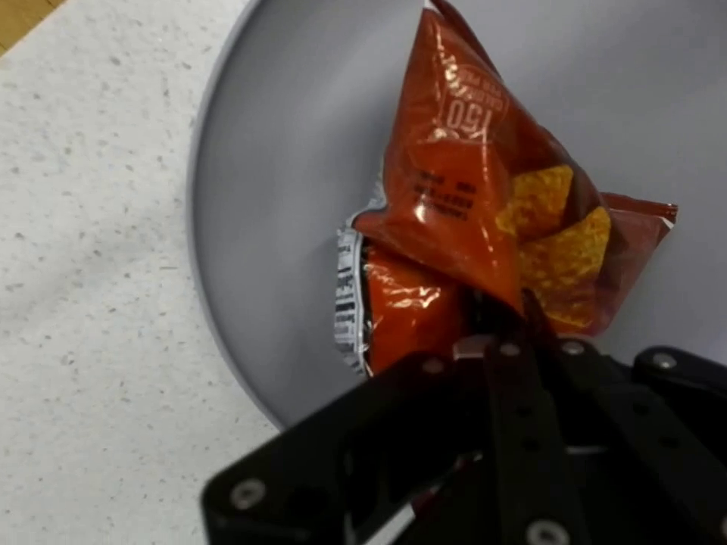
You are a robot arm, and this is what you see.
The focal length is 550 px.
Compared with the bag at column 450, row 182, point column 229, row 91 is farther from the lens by 5.6 cm.
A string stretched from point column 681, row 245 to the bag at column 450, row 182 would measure 13.7 cm.
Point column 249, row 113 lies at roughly 19.6 cm from the camera.
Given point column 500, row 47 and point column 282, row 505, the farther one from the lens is point column 500, row 47.
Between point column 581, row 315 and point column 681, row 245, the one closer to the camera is point column 581, row 315.
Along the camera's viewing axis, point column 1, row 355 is 24.3 cm out.
